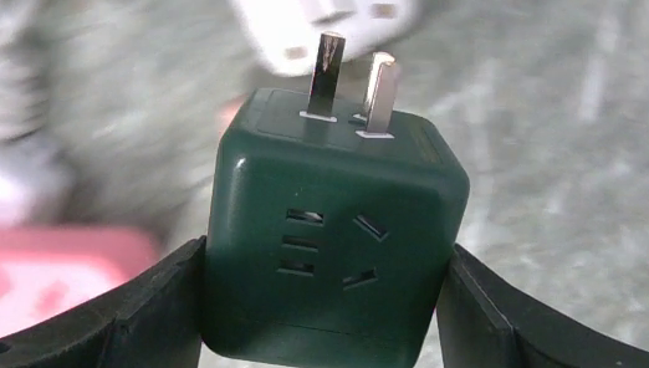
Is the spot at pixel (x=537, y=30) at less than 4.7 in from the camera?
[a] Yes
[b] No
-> b
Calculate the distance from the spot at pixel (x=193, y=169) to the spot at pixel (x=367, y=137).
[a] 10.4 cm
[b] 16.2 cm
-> b
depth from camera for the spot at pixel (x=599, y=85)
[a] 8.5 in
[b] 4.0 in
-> a
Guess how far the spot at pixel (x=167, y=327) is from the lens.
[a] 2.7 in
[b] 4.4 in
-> b
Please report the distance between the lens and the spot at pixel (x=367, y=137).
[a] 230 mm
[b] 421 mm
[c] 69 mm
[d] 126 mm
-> d
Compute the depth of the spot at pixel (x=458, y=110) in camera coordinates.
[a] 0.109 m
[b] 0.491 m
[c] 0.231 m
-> c
